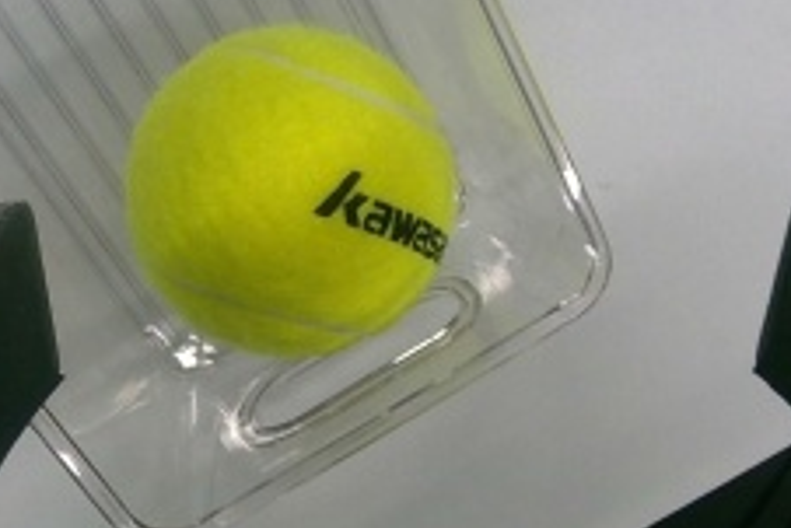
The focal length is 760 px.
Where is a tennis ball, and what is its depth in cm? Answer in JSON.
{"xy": [288, 173], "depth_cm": 12.9}
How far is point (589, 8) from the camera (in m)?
0.196
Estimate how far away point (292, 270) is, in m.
0.134
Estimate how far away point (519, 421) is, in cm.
22.6
